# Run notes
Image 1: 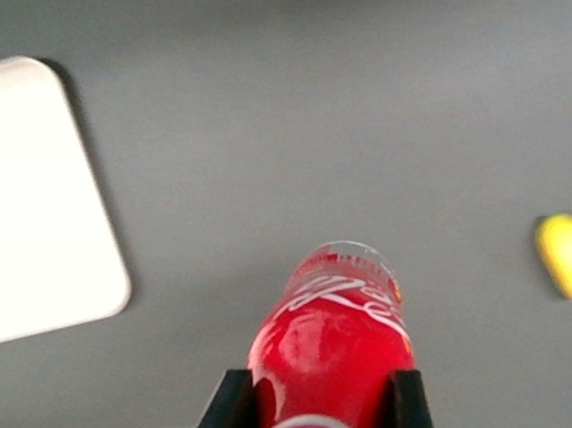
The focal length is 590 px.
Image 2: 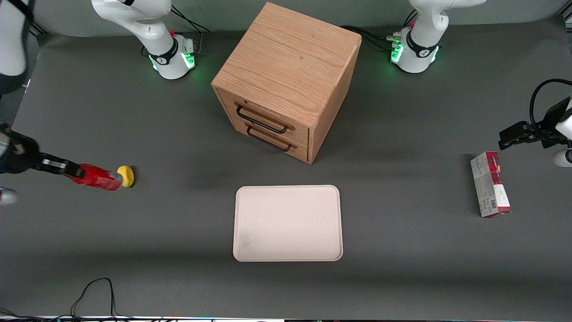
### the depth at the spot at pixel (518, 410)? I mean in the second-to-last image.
586 millimetres

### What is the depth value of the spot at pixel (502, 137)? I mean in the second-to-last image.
531 millimetres

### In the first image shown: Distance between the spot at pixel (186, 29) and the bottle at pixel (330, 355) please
476 millimetres

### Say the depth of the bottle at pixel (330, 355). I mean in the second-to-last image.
137 millimetres

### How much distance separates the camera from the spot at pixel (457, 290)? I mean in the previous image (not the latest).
569 millimetres

